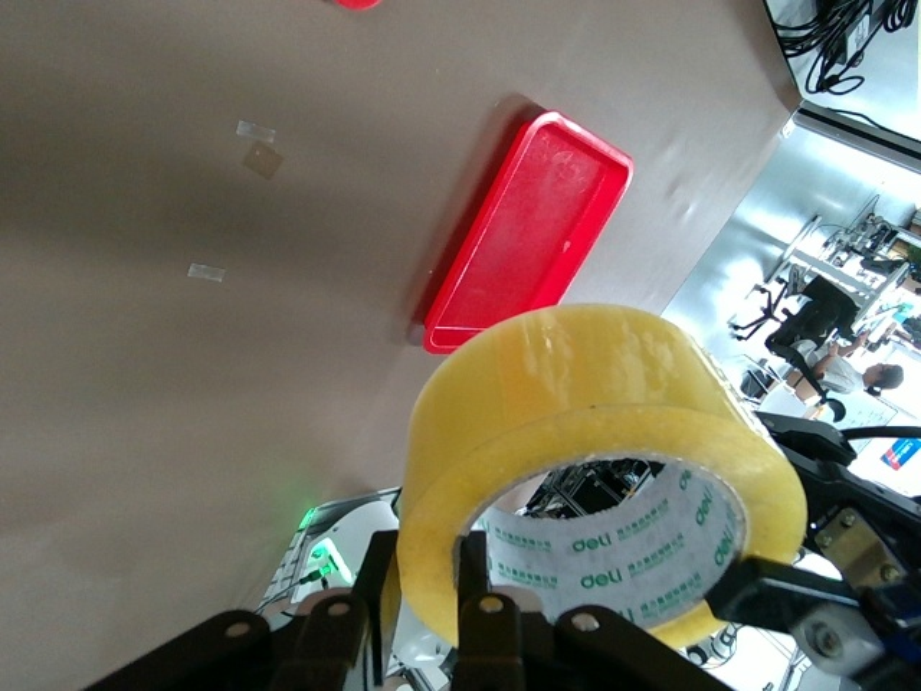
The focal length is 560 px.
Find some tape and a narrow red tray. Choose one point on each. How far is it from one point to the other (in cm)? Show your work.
Tape: pixel (557, 387), depth ≈ 13.0 cm
Narrow red tray: pixel (561, 183), depth ≈ 74.4 cm
Difference across the image ≈ 25.7 cm
Depth difference = 74.4 − 13.0 = 61.4 cm
Straight-line distance = √(difference across the image² + depth difference²) = √(25.7² + 61.4²) = 66.6 cm
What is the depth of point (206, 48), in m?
0.39
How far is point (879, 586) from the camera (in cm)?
22.0
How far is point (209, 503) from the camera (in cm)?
68.2
